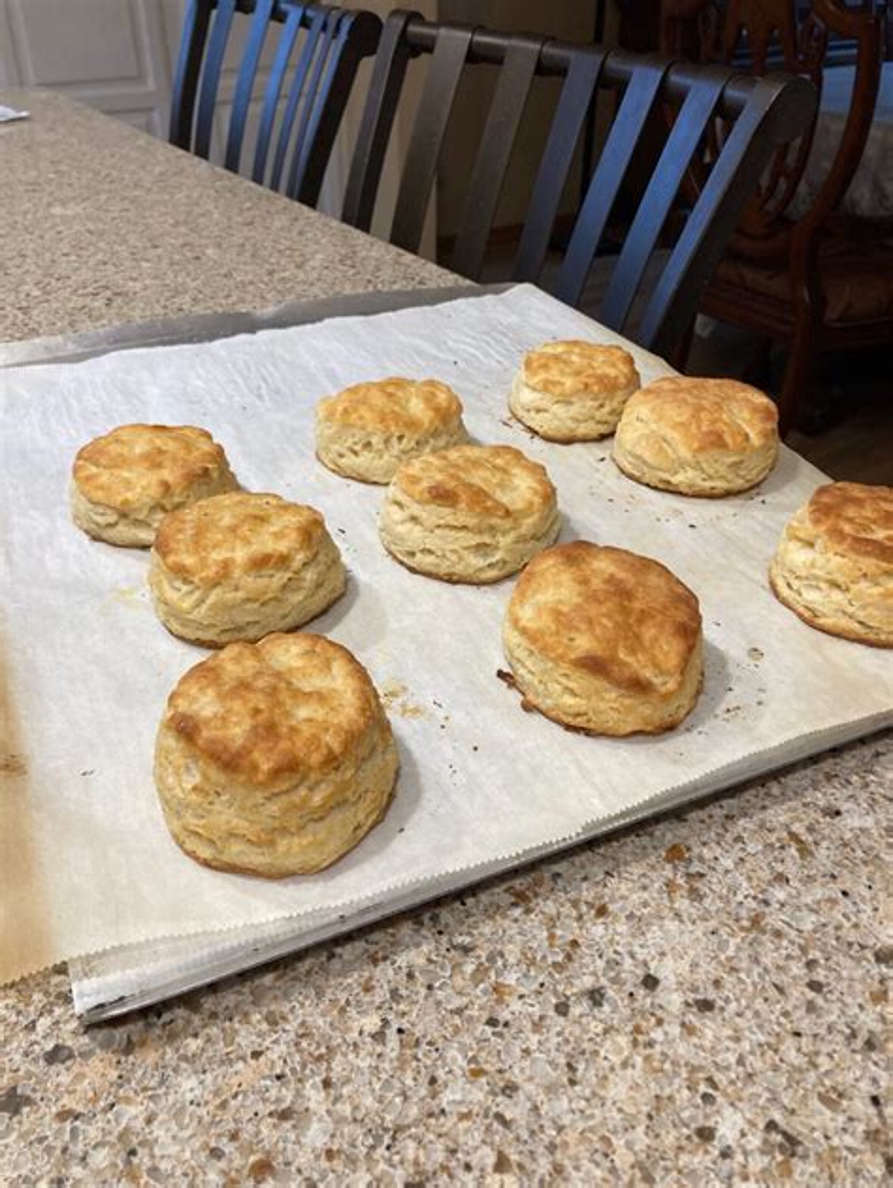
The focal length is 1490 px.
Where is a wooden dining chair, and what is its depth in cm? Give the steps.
Location: (558, 151)
Opposite edges: (362, 117), (750, 192)
Span in the image = sqrt((750 - 362)**2 + (192 - 117)**2) = 395 px
Physical span ~ 40.0 cm
Depth = focal length * physical span / span in the image = 1490 * 40.0 / 395 = 150.9 cm
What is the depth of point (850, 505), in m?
1.097
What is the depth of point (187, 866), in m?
0.928
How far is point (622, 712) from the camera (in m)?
0.998
